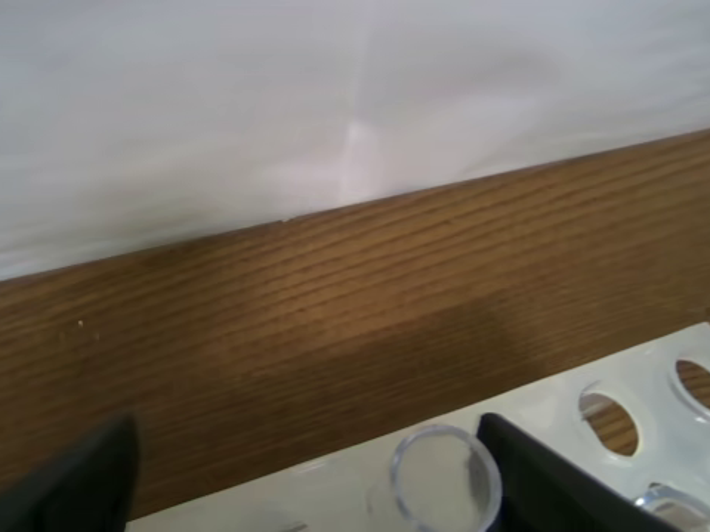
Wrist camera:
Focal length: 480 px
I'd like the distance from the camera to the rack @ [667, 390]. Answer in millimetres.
133 mm.
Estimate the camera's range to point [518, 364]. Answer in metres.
0.236 m.
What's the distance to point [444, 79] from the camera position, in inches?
9.4 in.
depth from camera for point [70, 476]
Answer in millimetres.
67 mm.
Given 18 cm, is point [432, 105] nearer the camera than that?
No.
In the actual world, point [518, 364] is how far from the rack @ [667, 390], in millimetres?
104 mm.
